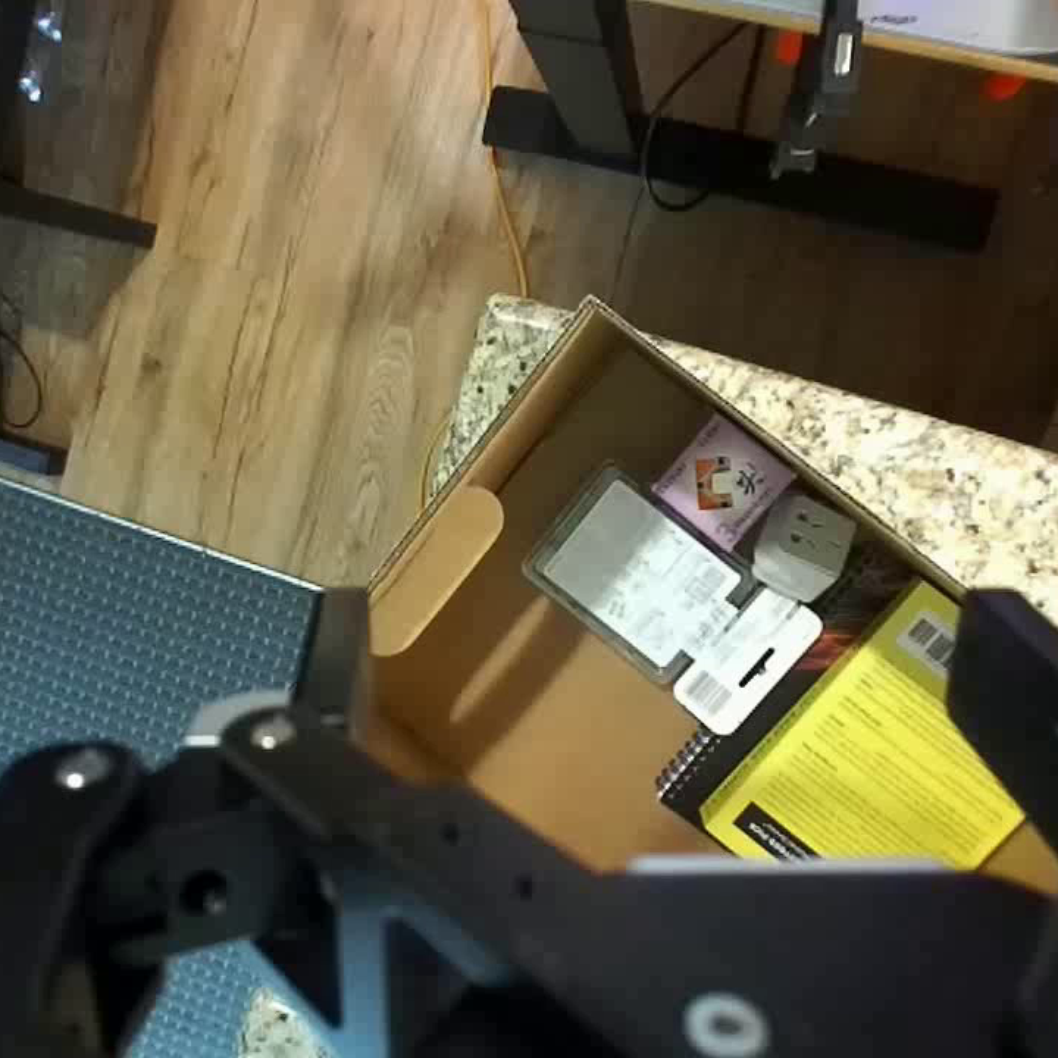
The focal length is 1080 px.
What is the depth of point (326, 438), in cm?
167.7
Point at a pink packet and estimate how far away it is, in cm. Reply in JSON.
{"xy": [722, 476], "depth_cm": 64.3}
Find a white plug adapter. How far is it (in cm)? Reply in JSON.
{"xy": [803, 548], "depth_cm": 65.1}
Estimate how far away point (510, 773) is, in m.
0.757
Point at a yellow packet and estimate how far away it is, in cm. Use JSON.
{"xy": [866, 744], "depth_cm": 67.0}
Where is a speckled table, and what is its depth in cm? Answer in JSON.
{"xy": [507, 353], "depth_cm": 70.8}
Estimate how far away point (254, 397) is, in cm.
169.0
